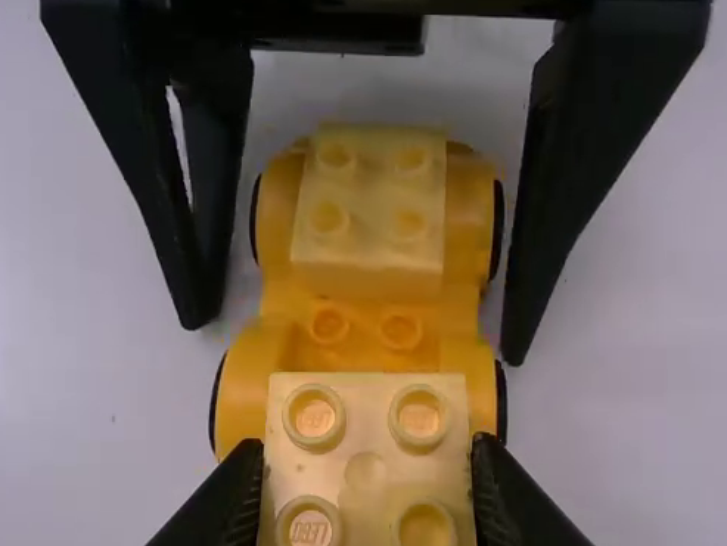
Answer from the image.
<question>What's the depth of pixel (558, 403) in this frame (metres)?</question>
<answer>0.143</answer>
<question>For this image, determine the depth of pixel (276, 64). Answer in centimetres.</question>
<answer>19.6</answer>
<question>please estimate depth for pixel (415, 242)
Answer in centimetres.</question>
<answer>12.0</answer>
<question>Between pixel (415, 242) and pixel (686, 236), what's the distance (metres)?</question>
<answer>0.089</answer>
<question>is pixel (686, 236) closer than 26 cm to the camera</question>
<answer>yes</answer>
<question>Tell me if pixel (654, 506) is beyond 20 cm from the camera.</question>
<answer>no</answer>
